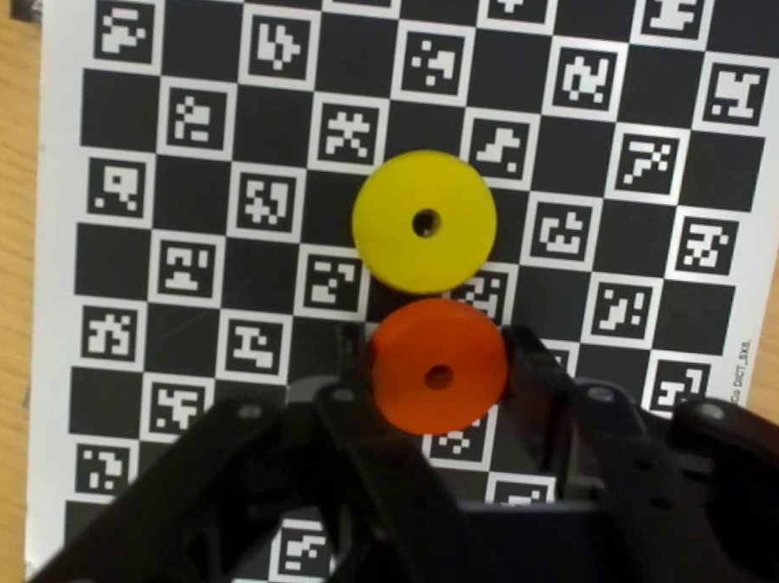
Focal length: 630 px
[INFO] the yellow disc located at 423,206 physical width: 3.6cm
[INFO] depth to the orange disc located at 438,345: 15.4cm
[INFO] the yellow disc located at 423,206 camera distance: 15.7cm
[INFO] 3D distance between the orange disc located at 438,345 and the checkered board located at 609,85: 8.1cm
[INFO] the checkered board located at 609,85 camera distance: 16.3cm
